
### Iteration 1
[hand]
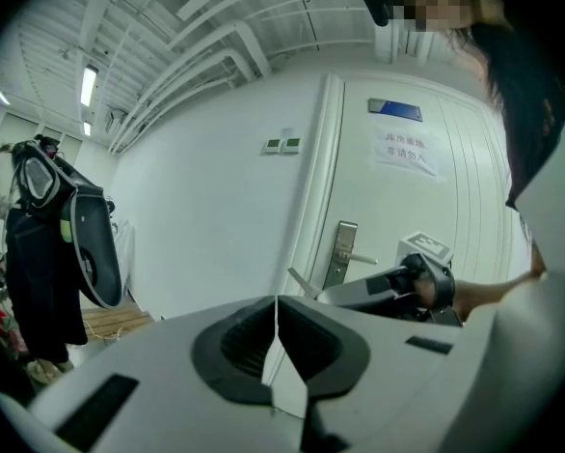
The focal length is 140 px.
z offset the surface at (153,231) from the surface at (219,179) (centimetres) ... 25.4

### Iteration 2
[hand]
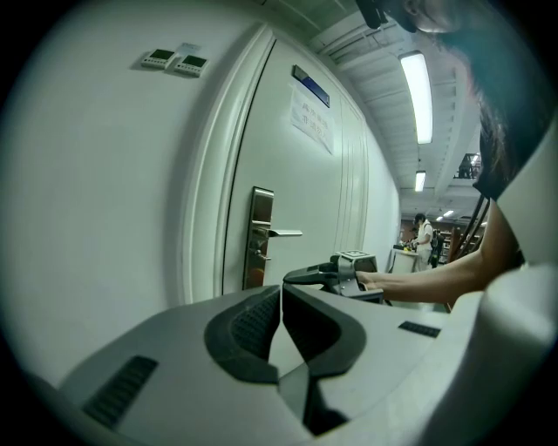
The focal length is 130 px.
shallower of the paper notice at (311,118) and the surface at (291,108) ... surface at (291,108)
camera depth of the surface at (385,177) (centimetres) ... 148.9
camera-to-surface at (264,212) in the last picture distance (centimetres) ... 38.3
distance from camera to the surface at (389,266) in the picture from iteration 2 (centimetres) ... 251.1
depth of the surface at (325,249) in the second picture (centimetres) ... 61.4
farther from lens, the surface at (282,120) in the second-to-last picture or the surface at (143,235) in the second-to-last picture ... surface at (143,235) in the second-to-last picture
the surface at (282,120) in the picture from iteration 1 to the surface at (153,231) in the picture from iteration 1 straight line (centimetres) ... 140.7
